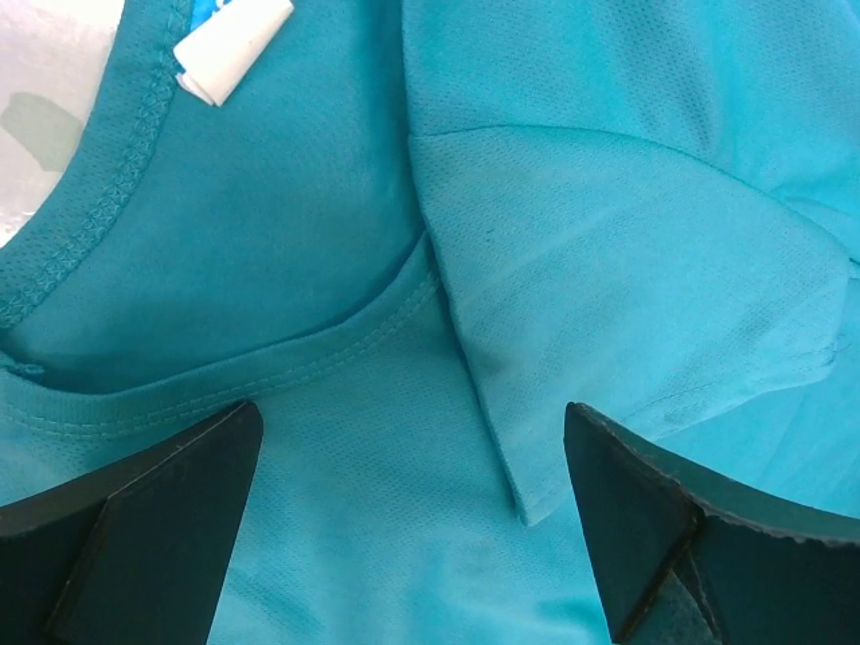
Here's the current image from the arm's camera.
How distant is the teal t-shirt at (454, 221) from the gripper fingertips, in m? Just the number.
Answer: 0.055
